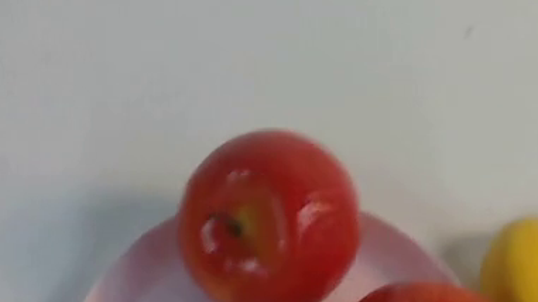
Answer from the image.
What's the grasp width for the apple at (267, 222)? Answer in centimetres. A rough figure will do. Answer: 7 centimetres.
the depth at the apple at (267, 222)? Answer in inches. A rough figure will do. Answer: 13 inches.
